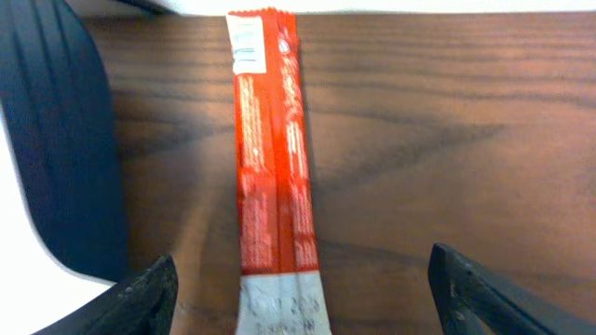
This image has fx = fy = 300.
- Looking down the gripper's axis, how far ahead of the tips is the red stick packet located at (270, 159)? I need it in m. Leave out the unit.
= 0.039
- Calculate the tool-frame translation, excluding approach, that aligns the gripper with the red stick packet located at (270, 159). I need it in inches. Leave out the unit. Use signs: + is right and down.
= [-0.4, -0.9]
